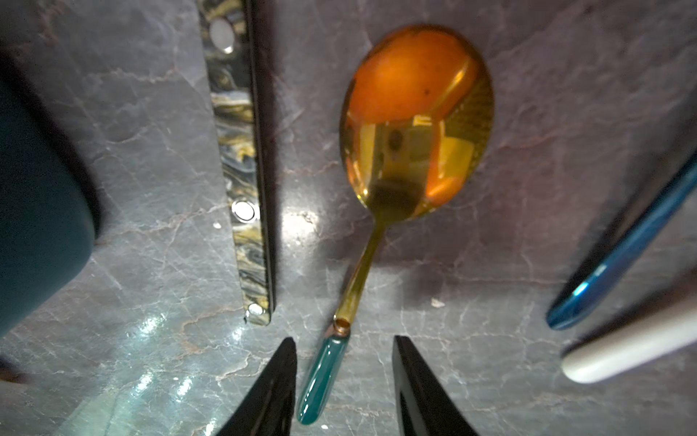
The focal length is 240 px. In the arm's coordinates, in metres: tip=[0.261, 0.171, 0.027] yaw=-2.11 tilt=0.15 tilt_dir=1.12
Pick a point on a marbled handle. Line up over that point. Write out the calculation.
Marbled handle: pixel (245, 170)
Where the gripper would land: (352, 312)
Offset right in the picture ≈ -0.033 m
Offset up in the picture ≈ 0.065 m
Picture right, in the arm's axes = (cos(yaw), sin(yaw)) = (cos(-2.11), sin(-2.11)) = (-0.513, -0.858)
Picture up, in the arm's axes = (-sin(yaw), cos(yaw)) = (0.858, -0.513)
Move = offset right × picture right + offset up × picture up = -0.033 × (-0.513, -0.858) + 0.065 × (0.858, -0.513) = (0.073, -0.005) m
Goal = tip + move = (0.261, 0.171) + (0.073, -0.005) = (0.334, 0.166) m
Distance to move = √(0.073² + (-0.005)²) = 0.073 m
Lined up before moving (within 0.02 m)? 0.073 ≥ 0.02, so no
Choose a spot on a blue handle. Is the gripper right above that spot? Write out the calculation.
Blue handle: pixel (622, 257)
Where the gripper would land: (352, 312)
Offset right in the picture ≈ 0.090 m
Offset up in the picture ≈ 0.040 m
Picture right, in the arm's axes = (cos(yaw), sin(yaw)) = (cos(-2.11), sin(-2.11)) = (-0.513, -0.858)
Picture up, in the arm's axes = (-sin(yaw), cos(yaw)) = (0.858, -0.513)
Move = offset right × picture right + offset up × picture up = 0.090 × (-0.513, -0.858) + 0.040 × (0.858, -0.513) = (-0.012, -0.098) m
Goal = tip + move = (0.261, 0.171) + (-0.012, -0.098) = (0.249, 0.073) m
Distance to move = √((-0.012)² + (-0.098)²) = 0.099 m
Lined up (within 0.02 m)? 0.099 ≥ 0.02, so no
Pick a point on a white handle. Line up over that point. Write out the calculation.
White handle: pixel (634, 347)
Where the gripper would land: (352, 312)
Offset right in the picture ≈ 0.108 m
Offset up in the picture ≈ 0.004 m
Picture right, in the arm's axes = (cos(yaw), sin(yaw)) = (cos(-2.11), sin(-2.11)) = (-0.513, -0.858)
Picture up, in the arm's axes = (-sin(yaw), cos(yaw)) = (0.858, -0.513)
Move = offset right × picture right + offset up × picture up = 0.108 × (-0.513, -0.858) + 0.004 × (0.858, -0.513) = (-0.052, -0.095) m
Goal = tip + move = (0.261, 0.171) + (-0.052, -0.095) = (0.209, 0.076) m
Distance to move = √((-0.052)² + (-0.095)²) = 0.108 m
Lined up before moving (within 0.02 m)? 0.108 ≥ 0.02, so no
